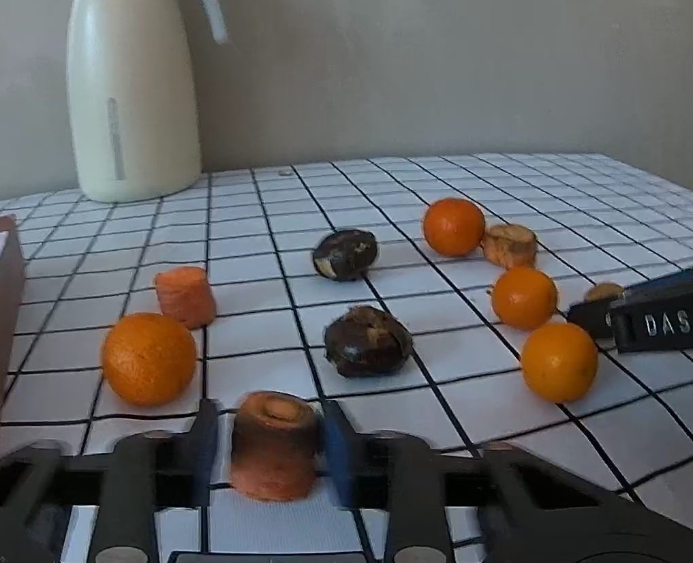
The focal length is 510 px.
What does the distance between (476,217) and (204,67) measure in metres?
0.380

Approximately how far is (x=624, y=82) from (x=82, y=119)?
29.56 inches

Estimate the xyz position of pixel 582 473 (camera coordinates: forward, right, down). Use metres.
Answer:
(0.157, 0.085, 0.066)

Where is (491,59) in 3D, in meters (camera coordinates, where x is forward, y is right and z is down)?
(0.610, 0.199, -0.290)

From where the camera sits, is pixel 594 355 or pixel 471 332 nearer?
pixel 594 355

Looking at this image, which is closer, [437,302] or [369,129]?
[437,302]

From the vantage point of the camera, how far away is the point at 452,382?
0.209m

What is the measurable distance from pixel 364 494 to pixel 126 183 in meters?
0.431

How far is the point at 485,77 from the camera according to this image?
619mm

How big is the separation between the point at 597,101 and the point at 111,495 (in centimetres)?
79.4

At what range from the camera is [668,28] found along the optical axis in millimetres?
652

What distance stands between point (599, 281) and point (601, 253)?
0.053 metres

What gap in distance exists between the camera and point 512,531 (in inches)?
2.70

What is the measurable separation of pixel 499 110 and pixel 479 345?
50.2cm

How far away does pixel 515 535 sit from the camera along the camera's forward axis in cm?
6.7

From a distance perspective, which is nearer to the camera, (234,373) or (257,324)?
(234,373)

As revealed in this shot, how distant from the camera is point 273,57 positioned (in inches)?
21.56

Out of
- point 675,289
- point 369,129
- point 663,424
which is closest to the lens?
point 675,289

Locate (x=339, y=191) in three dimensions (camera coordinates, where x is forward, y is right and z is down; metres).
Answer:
(0.473, -0.006, -0.084)

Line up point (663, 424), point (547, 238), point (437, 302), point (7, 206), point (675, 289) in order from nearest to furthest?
point (675, 289), point (663, 424), point (437, 302), point (547, 238), point (7, 206)

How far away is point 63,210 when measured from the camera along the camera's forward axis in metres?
0.451

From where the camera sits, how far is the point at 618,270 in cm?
31.4

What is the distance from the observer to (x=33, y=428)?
17.0 cm
